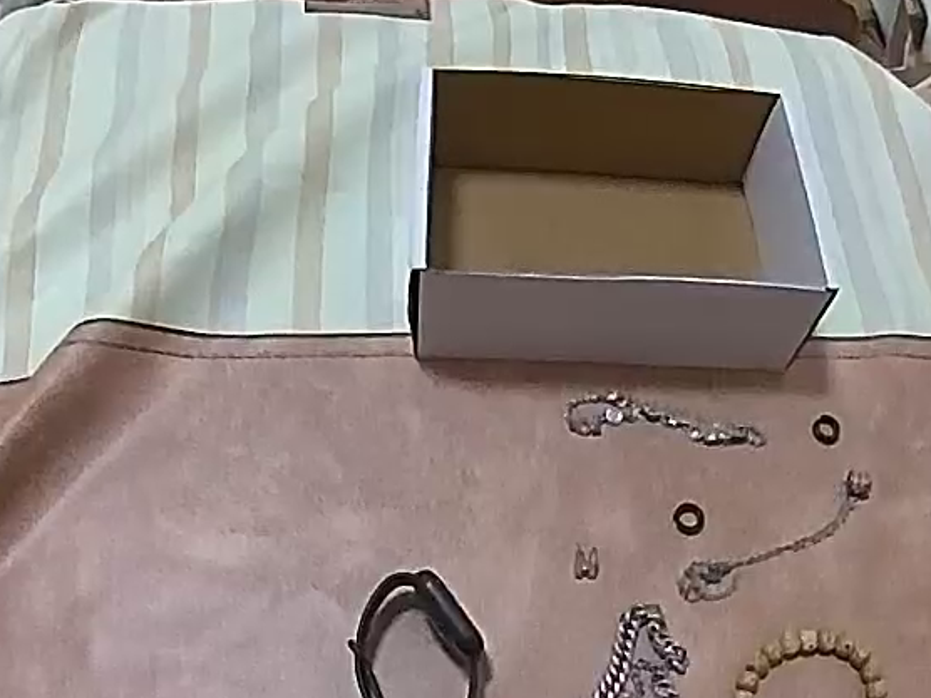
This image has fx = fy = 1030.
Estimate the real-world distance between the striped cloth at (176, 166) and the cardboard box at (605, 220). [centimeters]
22.3 centimeters
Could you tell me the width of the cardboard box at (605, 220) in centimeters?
19.3 centimeters
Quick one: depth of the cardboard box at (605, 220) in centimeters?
50.7 centimeters
